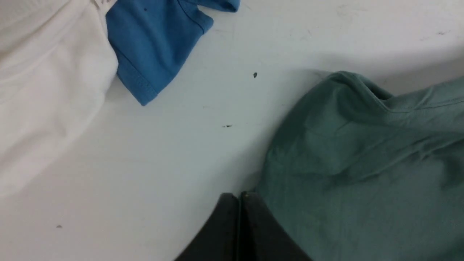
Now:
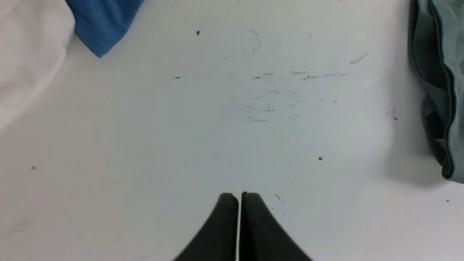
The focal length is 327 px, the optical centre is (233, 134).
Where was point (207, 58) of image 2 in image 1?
[263, 104]
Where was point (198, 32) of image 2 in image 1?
[255, 75]
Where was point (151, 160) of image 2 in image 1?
[192, 221]
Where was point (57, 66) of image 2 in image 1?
[94, 112]
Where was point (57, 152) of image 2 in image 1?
[88, 209]
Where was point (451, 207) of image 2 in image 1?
out of view
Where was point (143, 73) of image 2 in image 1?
[189, 120]
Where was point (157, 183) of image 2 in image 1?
hidden
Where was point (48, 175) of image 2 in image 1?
[76, 235]
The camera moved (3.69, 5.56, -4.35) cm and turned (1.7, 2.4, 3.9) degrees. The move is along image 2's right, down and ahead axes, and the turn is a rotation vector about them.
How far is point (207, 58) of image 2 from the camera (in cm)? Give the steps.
Match in image 1: (263, 104)
Lens distortion: small
Corrected for the turn = (263, 104) rotated by (-1.7, -2.4, -3.9) degrees = (247, 112)
Shift in y = 112 - 58 = 54 px
Pixels from centre = 112 - 134 = -22 px
Depth = (focal length · move down - pixels from centre · move ahead) / shift = (327 · 5.56 - (-22) · (-4.35)) / 54 = (1818.12 - 95.7) / 54 = 1722.42 / 54 = 31.9 cm
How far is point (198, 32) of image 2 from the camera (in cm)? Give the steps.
Match in image 1: (255, 75)
Lens distortion: small
Corrected for the turn = (255, 75) rotated by (-1.7, -2.4, -3.9) degrees = (238, 84)
Shift in y = 84 - 32 = 52 px
Pixels from centre = 84 - 134 = -50 px
Depth = (focal length · move down - pixels from centre · move ahead) / shift = (327 · 5.56 - (-50) · (-4.35)) / 52 = (1818.12 - 217.5) / 52 = 1600.62 / 52 = 30.8 cm
